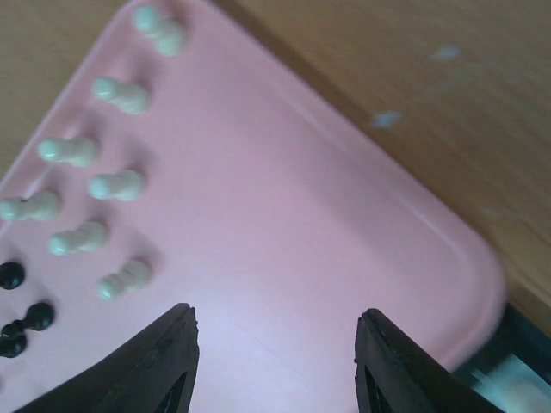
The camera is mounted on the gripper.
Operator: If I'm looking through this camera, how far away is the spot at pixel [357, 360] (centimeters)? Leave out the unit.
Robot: 9.2
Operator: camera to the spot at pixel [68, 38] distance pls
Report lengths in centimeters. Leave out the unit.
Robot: 17.9
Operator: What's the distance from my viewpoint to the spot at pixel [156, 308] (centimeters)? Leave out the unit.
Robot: 18.1
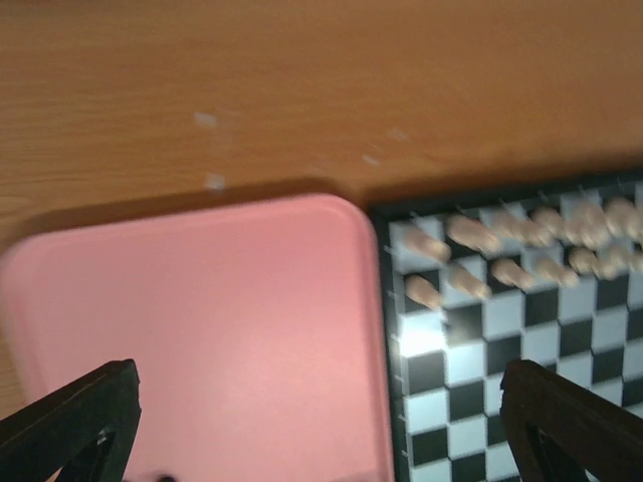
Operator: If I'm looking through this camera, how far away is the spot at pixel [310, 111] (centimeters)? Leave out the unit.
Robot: 24.6
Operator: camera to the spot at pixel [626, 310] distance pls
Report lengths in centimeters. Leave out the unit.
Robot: 30.7
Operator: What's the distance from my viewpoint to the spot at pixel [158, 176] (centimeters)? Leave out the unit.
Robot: 23.7
